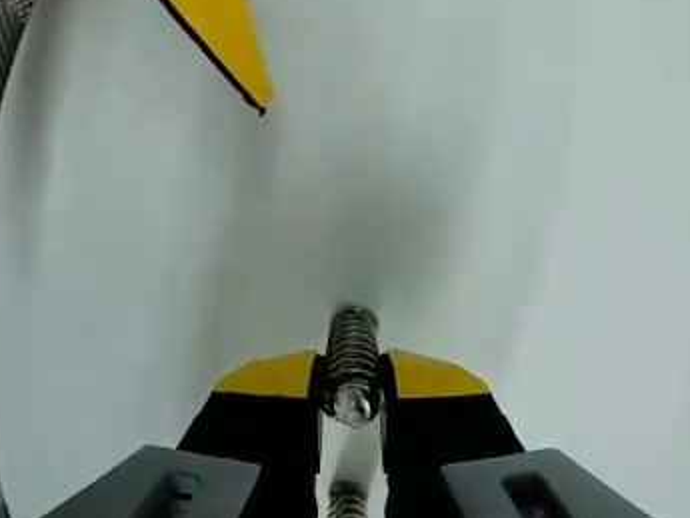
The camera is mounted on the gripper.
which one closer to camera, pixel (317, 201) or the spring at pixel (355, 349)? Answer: The spring at pixel (355, 349).
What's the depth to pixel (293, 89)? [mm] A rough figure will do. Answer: About 137 mm.
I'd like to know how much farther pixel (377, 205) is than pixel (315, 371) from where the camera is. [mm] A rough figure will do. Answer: About 41 mm.
